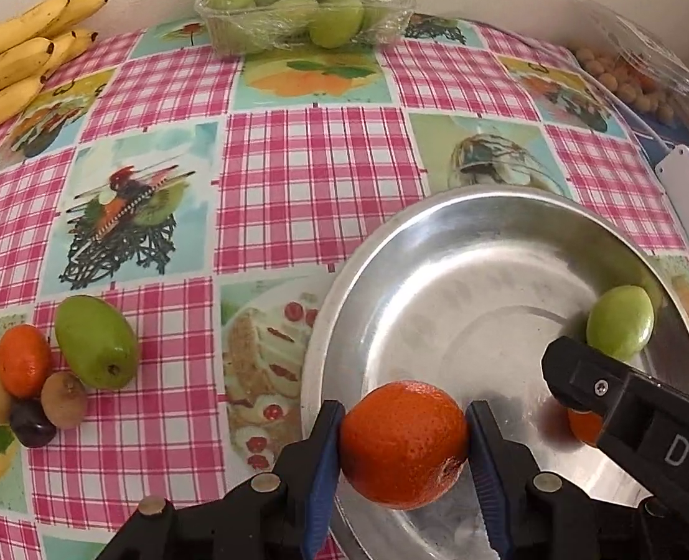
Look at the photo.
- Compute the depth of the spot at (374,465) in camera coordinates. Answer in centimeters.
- Around 9.5 cm.
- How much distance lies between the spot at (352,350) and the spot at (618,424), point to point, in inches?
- Around 4.6 in.
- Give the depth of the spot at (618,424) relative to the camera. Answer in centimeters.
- Around 5.9 cm.
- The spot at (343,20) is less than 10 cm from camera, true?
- No.
